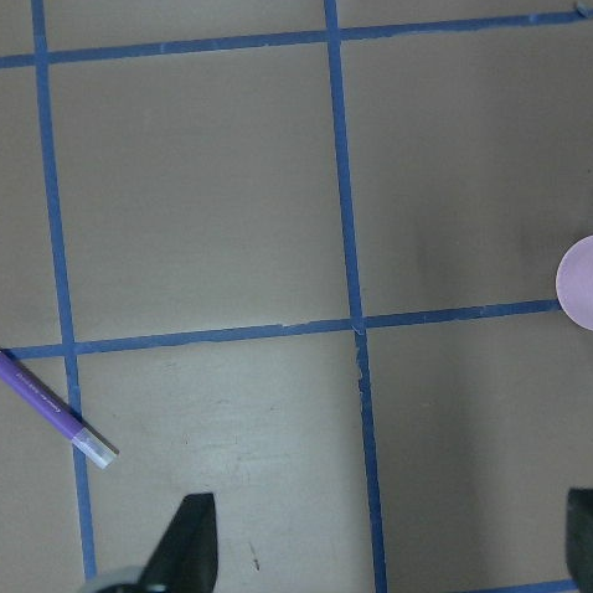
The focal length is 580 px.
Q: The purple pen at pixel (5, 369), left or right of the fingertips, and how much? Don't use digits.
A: Left by twenty-nine centimetres.
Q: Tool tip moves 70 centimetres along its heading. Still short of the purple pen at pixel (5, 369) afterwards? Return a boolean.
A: False
